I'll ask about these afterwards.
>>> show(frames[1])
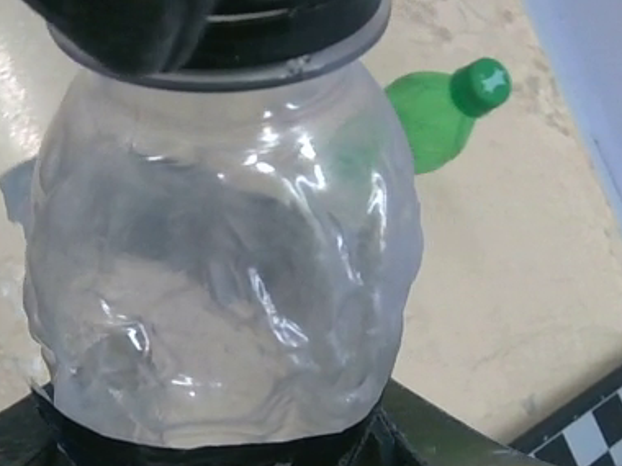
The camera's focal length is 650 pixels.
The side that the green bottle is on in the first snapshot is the right.
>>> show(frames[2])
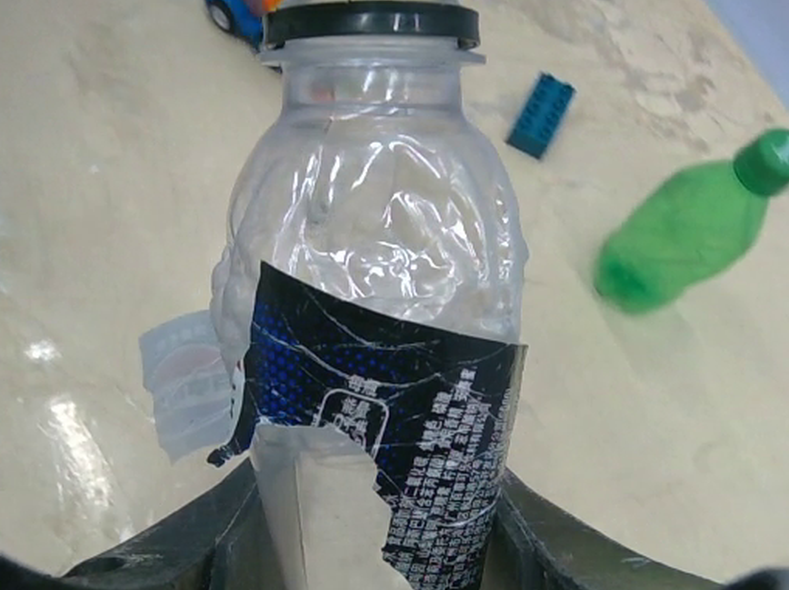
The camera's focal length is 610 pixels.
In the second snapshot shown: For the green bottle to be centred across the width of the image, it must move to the left.
